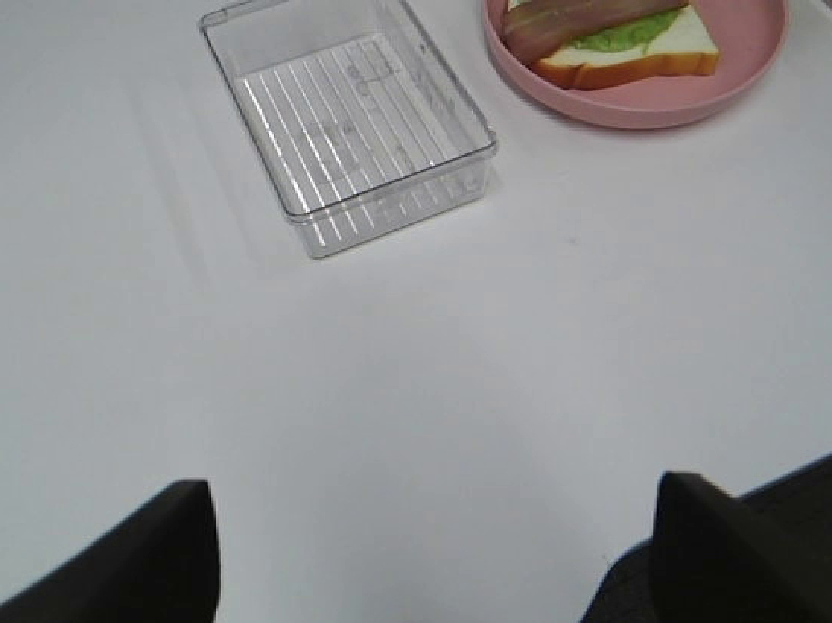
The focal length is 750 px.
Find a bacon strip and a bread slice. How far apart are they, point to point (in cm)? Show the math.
Bacon strip: pixel (537, 26), depth ≈ 51.2 cm
Bread slice: pixel (683, 52), depth ≈ 50.8 cm
Difference in the image plane ≈ 9.9 cm
Depth difference = 51.2 − 50.8 = 0.4 cm
Straight-line distance = √(difference in the image plane² + depth difference²) = √(9.9² + 0.4²) = 9.9 cm
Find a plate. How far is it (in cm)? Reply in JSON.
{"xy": [747, 29], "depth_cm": 53.3}
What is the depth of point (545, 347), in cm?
42.9
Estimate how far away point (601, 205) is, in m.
0.477
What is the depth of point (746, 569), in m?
0.090
